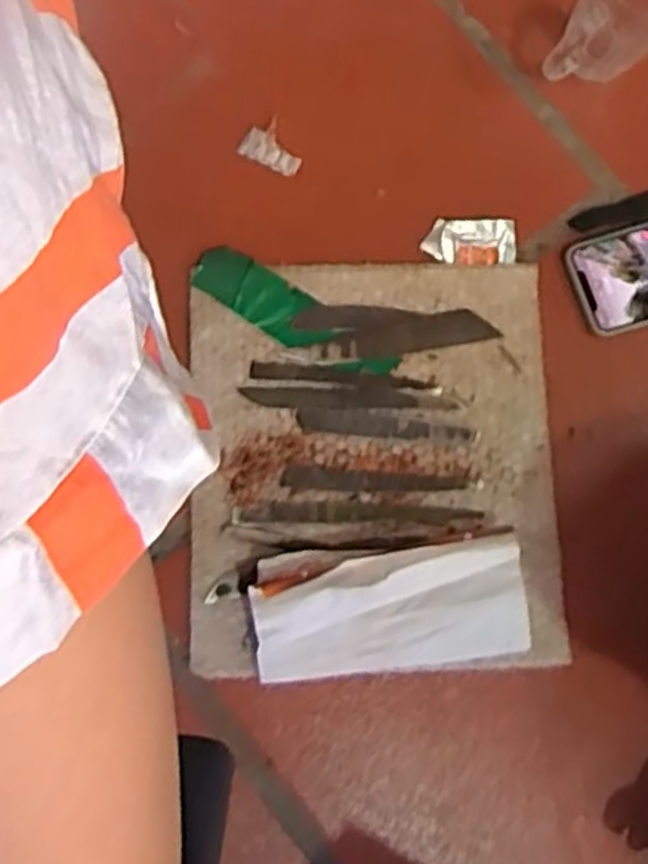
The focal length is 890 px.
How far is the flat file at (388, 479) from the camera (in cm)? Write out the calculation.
Opposite edges: (281, 478), (471, 482)
Real span ≈ 14.5 cm
Span in pixels = √((471 - 281)² + (482 - 478)²) = 190 px
Distance from the camera = focal length × real span / span in pixels = 890 × 14.5 / 190 = 67.9 cm
